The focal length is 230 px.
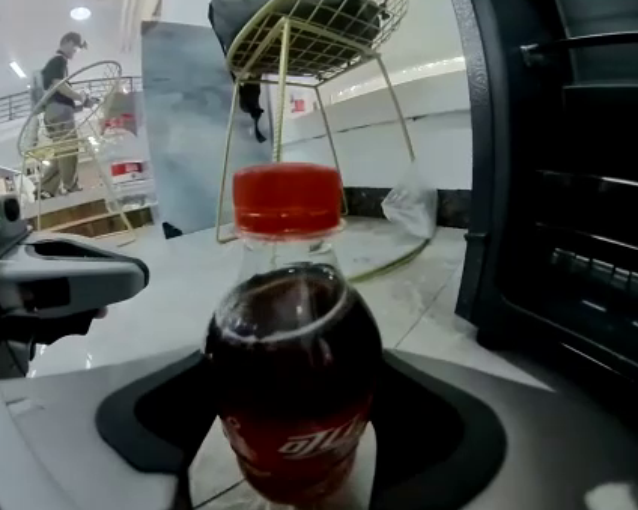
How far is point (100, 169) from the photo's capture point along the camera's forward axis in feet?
2.51

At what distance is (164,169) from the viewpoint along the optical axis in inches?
24.26

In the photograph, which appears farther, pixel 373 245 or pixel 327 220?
pixel 373 245

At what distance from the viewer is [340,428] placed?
0.279 feet

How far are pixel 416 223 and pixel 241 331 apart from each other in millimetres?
442

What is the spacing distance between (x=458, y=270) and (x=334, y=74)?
1.782ft

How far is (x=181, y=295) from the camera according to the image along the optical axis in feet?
1.06

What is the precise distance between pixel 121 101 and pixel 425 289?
1526 millimetres

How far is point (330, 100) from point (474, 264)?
0.92m

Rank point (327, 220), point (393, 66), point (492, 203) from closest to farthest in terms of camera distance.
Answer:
point (327, 220) → point (492, 203) → point (393, 66)

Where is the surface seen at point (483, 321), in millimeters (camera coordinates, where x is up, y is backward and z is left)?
(-60, -178, -145)

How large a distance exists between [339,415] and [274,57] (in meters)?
0.56

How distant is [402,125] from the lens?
44.3cm

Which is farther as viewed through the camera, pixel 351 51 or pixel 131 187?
pixel 131 187

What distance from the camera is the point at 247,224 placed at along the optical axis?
77 mm

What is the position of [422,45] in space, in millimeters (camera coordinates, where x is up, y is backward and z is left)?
(662, -535, -353)

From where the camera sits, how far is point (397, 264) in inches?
14.96

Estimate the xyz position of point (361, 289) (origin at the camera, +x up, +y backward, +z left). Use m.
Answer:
(-0.049, -0.317, -0.060)

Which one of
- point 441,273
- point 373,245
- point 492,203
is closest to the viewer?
point 492,203

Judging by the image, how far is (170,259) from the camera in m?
0.49

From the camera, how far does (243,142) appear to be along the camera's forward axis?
78.4cm

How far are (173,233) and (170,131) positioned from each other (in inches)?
13.86

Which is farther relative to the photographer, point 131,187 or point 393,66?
point 131,187
